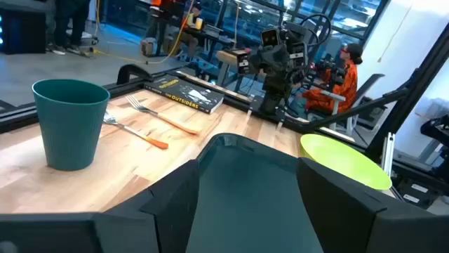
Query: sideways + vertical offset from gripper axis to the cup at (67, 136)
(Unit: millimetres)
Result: It's 204mm left and 47mm down in the gripper's frame.
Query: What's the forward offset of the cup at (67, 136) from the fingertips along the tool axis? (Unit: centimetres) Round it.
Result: Approx. 16cm.
